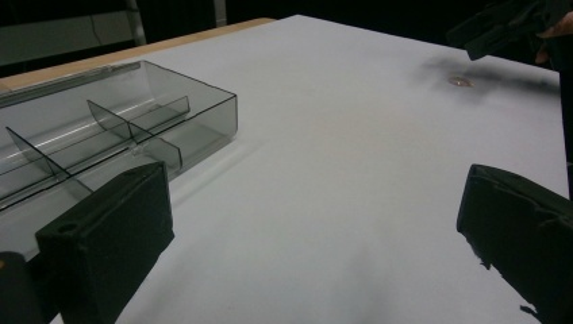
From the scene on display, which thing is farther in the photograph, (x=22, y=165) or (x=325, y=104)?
(x=325, y=104)

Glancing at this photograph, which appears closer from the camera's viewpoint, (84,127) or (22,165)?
(22,165)

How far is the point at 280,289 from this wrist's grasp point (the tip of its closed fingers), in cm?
7.8

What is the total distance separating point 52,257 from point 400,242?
0.590ft

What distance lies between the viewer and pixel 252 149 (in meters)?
0.259

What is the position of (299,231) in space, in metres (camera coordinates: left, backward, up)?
(-0.008, -0.191, -0.045)

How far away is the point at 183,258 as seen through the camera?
17.1 cm

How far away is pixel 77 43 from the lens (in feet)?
4.154

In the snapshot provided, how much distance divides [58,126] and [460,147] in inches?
14.29

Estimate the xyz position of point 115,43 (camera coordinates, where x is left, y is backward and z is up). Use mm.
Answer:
(801, -1362, 555)

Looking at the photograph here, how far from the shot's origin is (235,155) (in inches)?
9.88

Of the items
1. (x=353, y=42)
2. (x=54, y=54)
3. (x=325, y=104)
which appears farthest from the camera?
(x=54, y=54)

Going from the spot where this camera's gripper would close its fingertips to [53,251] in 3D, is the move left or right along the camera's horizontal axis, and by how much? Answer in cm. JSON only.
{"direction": "left", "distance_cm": 5.4}

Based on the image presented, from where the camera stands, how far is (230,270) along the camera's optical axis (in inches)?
6.56

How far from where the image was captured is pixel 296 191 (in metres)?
0.221

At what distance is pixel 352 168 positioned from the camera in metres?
0.245

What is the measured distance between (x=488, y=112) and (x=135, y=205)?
382mm

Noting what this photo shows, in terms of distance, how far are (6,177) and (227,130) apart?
0.548 ft

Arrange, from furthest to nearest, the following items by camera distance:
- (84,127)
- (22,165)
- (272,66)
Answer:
(272,66) > (84,127) > (22,165)

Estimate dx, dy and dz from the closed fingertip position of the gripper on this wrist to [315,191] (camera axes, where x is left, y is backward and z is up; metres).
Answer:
(-0.012, -0.108, -0.014)

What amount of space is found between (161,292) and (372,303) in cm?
11.2

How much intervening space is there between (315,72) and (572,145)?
0.299 m

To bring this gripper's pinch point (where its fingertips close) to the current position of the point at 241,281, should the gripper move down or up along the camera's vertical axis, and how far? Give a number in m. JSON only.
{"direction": "down", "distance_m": 0.058}

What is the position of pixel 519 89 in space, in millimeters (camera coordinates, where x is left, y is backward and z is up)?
(-311, -388, 97)

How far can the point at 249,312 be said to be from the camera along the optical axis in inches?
5.85

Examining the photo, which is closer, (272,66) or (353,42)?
(272,66)

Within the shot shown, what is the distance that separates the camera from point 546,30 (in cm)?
33.6
